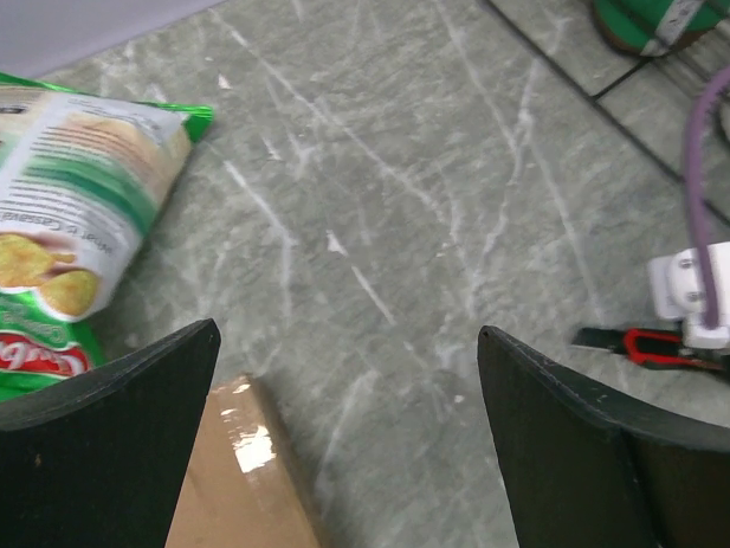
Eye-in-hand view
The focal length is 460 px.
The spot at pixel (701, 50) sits 499 millimetres from the camera.
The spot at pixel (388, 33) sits 479 millimetres from the camera.
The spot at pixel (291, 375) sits 358 millimetres from the camera.
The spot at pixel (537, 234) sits 416 millimetres from the camera.
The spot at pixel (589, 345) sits 380 millimetres from the camera.
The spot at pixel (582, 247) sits 416 millimetres from the camera.
